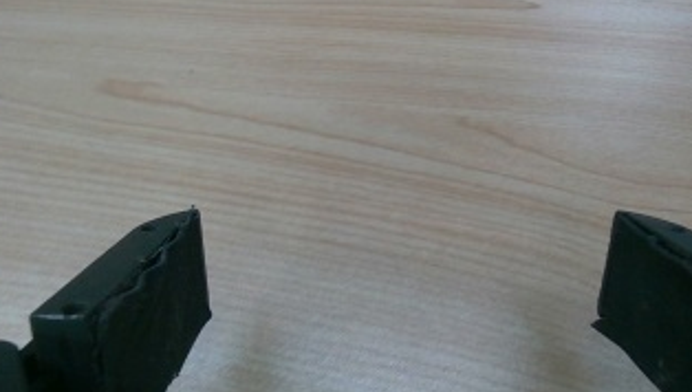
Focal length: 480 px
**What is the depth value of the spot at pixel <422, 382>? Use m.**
0.107 m.

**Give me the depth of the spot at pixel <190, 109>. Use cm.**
15.3 cm.

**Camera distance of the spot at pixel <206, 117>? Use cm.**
15.1 cm.

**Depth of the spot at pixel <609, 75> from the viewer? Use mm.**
152 mm.

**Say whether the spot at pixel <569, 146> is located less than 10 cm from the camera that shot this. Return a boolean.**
False

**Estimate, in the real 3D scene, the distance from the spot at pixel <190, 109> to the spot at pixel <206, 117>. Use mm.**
7 mm.

